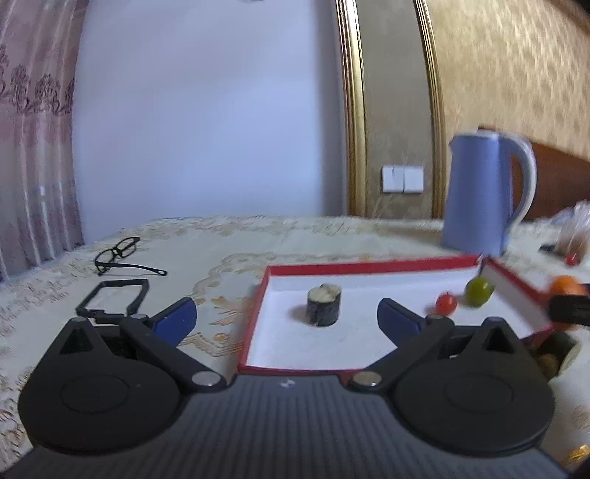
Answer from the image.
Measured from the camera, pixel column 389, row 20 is 80.6cm away.
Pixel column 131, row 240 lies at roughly 52.3cm from the camera.
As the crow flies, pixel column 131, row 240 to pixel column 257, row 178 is 60.7cm.
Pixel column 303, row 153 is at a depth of 102.3cm.
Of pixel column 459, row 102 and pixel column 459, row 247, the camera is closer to pixel column 459, row 247.
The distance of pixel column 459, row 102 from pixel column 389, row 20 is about 46.2cm.
